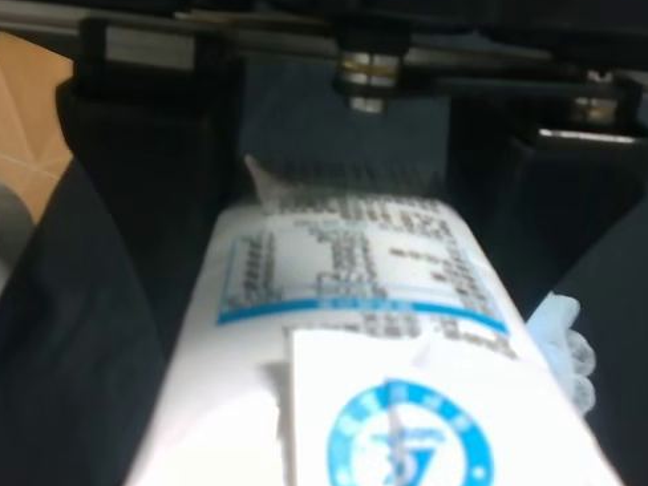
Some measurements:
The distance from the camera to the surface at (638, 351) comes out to 48.0 cm.
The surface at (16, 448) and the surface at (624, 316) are 34.5 cm apart.
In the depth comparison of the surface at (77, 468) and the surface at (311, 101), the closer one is the surface at (77, 468).
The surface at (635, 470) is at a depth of 45.2 cm.
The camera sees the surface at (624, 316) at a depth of 48.6 cm.
